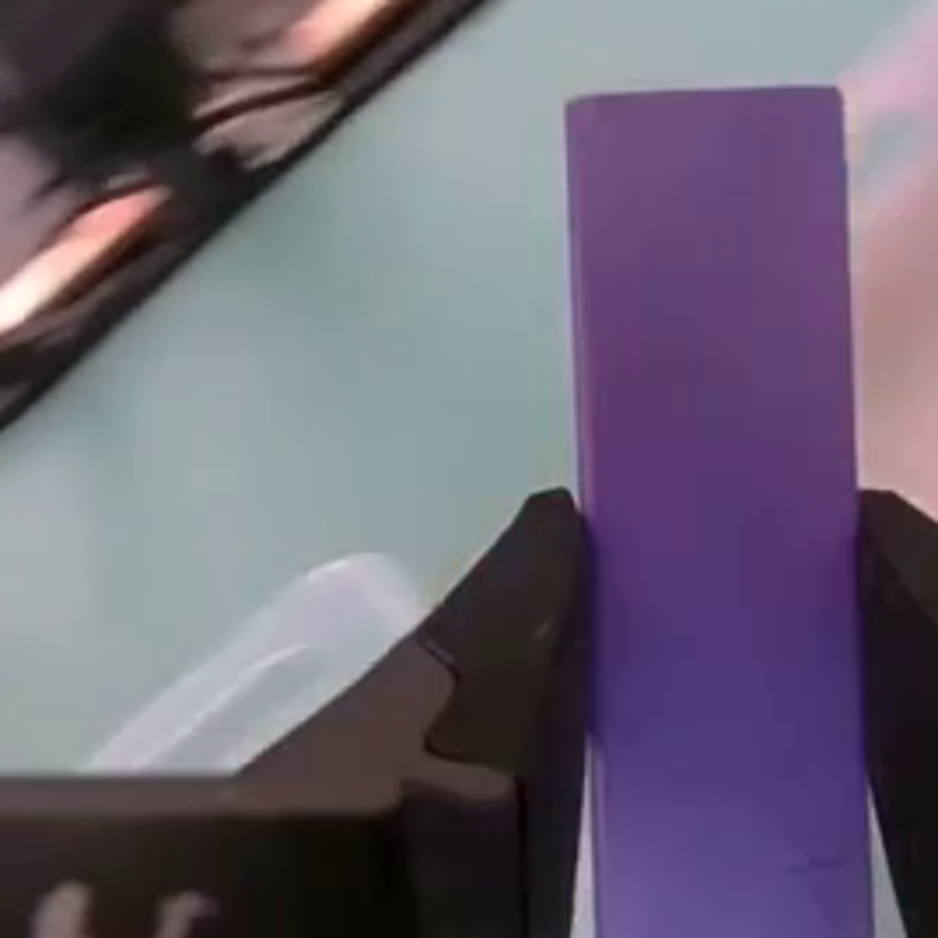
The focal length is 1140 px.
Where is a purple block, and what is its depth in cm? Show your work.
Position in the image: (705, 169)
Edge pixels: (591, 526), (854, 517)
Apparent span = sqrt((854 - 591)^2 + (526 - 517)^2) = 263 px
Real span ≈ 2.2 cm
Depth = focal length * real span / apparent span = 1140 * 2.2 / 263 = 9.5 cm
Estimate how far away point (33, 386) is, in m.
0.64
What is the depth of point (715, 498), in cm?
9.6
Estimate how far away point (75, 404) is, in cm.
61.4
